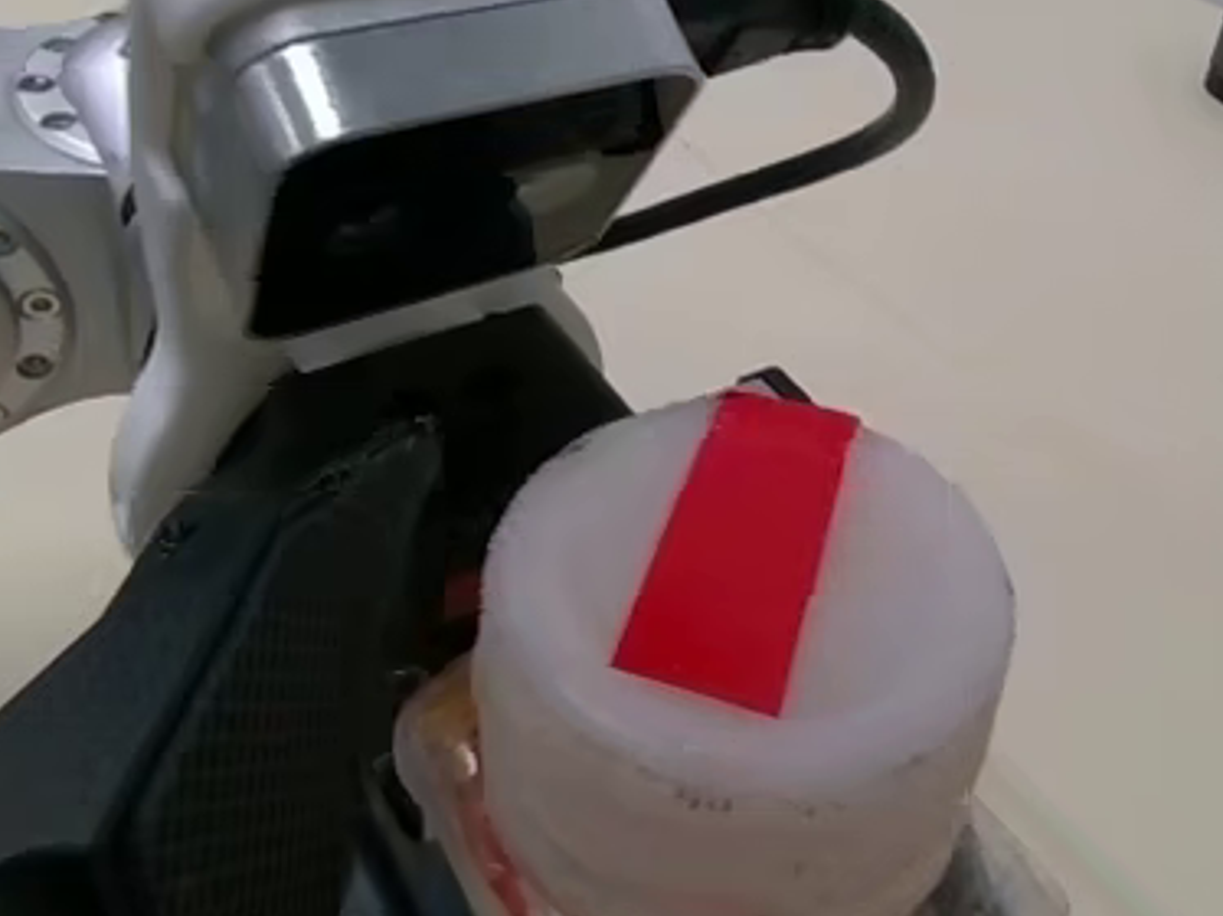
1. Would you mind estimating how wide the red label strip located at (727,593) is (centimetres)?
1.1 cm
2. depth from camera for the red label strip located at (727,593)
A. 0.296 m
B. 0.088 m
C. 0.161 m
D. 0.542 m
B
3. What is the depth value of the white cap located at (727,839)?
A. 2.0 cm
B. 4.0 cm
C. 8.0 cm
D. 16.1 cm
C
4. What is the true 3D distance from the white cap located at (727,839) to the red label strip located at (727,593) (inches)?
0.6 in
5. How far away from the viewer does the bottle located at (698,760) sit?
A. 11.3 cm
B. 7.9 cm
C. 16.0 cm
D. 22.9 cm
B
